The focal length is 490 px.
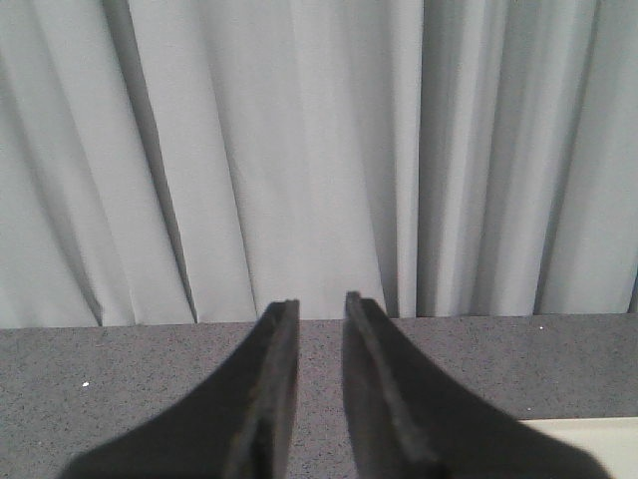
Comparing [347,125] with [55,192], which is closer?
[347,125]

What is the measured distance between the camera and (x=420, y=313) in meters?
0.746

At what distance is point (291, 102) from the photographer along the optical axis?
0.595 m

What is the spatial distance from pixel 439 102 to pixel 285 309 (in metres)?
0.560

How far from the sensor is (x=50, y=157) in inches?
24.75

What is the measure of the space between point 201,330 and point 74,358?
0.166m

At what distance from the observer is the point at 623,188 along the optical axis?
2.107ft

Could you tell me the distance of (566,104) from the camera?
0.600 m

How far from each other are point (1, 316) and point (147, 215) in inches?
11.38

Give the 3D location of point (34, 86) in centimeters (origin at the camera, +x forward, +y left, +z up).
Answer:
(59.3, 34.3, 15.7)

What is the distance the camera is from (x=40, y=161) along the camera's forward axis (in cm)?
63.3

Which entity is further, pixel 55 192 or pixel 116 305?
pixel 116 305

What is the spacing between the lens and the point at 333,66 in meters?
0.563

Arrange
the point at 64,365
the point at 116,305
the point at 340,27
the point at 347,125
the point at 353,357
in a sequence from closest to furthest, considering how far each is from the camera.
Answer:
the point at 353,357 < the point at 340,27 < the point at 347,125 < the point at 64,365 < the point at 116,305

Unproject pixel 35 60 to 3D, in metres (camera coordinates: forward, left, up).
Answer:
(0.578, 0.334, 0.184)

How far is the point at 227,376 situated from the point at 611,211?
0.709 metres

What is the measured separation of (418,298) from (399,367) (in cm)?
67.5

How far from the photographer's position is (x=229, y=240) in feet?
2.152

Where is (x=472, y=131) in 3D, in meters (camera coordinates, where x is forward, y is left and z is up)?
(0.612, -0.190, 0.107)

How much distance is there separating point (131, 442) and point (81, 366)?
2.191ft

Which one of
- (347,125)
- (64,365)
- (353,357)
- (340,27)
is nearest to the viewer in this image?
(353,357)

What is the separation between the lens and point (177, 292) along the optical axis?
2.278ft

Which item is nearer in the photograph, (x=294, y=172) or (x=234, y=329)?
(x=294, y=172)
